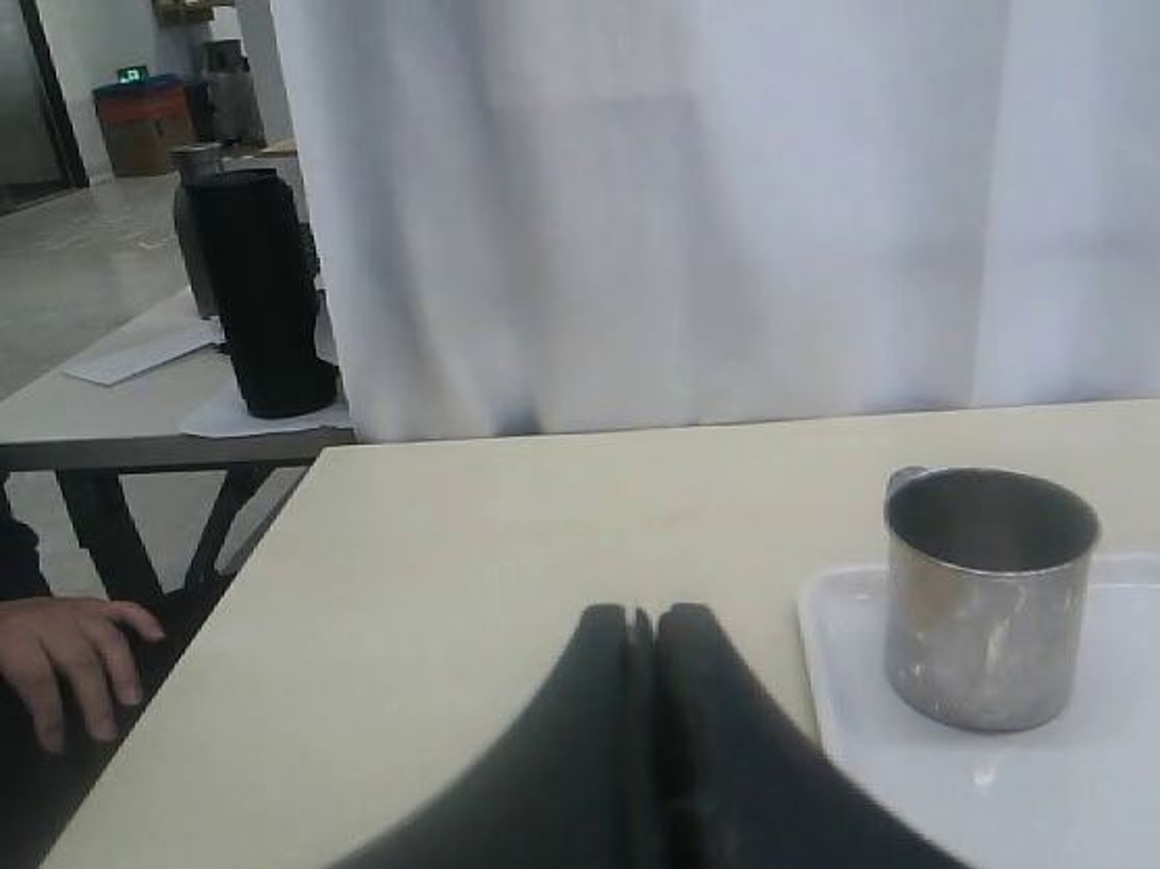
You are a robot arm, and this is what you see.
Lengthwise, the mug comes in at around eleven centimetres.
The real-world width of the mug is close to eight centimetres.
